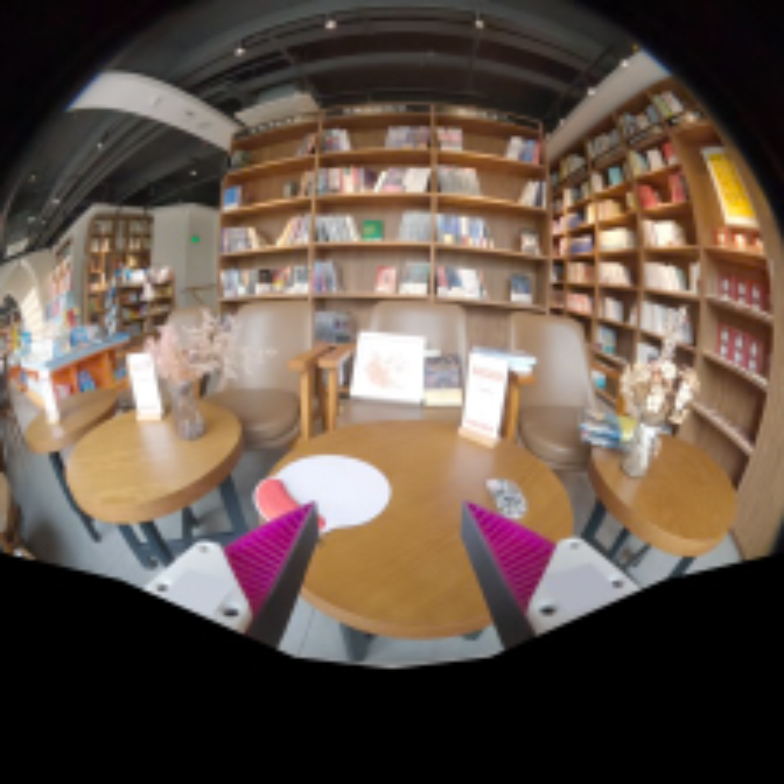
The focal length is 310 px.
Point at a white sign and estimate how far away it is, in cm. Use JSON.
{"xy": [390, 365], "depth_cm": 131.5}
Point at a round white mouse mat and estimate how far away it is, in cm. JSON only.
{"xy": [334, 488], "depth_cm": 56.0}
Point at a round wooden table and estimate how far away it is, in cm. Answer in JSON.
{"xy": [414, 554], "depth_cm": 41.6}
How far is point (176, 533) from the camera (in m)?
0.92
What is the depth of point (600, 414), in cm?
80.5
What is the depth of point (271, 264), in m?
2.33
